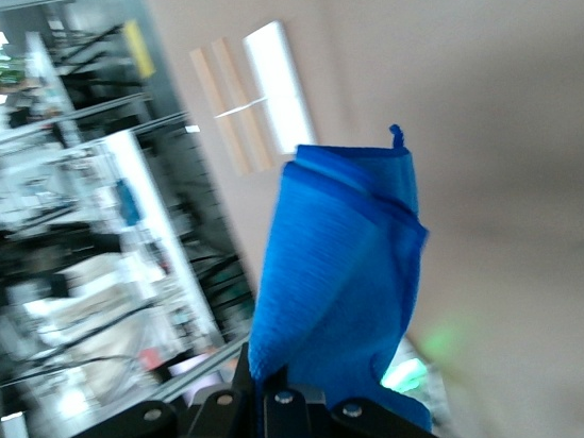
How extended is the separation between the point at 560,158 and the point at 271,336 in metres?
0.443

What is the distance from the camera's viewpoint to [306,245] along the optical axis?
13.8 cm

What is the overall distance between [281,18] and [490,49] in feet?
1.300

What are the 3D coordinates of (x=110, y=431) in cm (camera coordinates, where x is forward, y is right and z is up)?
(10.3, -4.6, -5.3)

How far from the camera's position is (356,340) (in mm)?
151

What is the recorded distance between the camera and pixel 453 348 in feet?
2.373

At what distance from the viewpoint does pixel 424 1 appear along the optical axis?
19.39 inches

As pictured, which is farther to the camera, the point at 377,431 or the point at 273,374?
the point at 273,374

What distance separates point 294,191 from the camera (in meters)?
0.141

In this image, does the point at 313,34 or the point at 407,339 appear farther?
the point at 407,339

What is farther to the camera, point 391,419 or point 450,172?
point 450,172

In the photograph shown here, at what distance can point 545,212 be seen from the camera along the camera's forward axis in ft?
1.587

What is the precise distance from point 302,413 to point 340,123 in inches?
25.39

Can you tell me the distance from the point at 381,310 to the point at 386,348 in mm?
15

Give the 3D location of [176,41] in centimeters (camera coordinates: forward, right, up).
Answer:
(113.5, -32.3, 49.3)

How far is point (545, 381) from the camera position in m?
0.587

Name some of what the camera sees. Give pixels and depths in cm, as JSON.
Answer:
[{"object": "towel", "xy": [344, 266], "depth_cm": 13.8}]

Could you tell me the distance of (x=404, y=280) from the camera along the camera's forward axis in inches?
6.15
